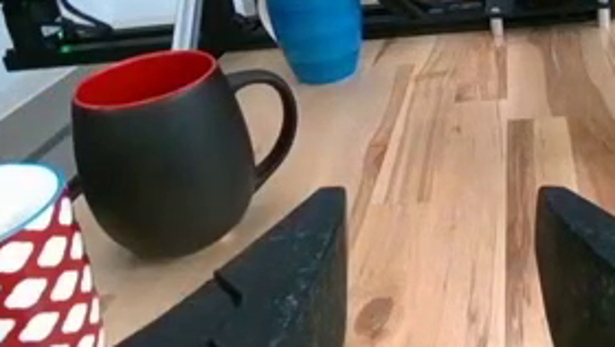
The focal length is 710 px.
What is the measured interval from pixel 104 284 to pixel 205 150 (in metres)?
0.10

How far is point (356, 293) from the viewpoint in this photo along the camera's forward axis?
0.39 m

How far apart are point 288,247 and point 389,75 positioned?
589 millimetres

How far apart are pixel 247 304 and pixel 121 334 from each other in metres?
0.35

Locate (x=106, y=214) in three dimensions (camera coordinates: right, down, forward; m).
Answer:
(-0.113, 0.022, 0.427)

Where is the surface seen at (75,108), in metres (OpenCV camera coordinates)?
(-0.127, -0.037, 0.411)

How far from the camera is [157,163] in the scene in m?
0.40

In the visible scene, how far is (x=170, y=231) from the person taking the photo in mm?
427

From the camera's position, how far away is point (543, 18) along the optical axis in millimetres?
704

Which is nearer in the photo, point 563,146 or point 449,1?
point 563,146

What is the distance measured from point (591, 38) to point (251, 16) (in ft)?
1.28

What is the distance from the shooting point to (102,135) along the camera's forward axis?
0.40m

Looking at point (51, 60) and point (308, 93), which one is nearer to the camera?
point (308, 93)

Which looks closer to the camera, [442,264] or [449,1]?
[442,264]

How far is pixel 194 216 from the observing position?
0.42 metres

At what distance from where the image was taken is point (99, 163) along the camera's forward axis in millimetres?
408

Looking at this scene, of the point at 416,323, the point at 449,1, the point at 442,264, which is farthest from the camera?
the point at 449,1

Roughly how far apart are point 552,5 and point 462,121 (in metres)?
0.23

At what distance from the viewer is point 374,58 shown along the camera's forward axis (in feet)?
2.33

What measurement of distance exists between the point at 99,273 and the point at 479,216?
0.23m

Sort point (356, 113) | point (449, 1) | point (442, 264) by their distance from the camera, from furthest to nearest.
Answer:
1. point (449, 1)
2. point (356, 113)
3. point (442, 264)

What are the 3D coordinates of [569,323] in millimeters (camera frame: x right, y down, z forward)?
(34, 19, 91)

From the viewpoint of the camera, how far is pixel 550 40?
2.176 feet
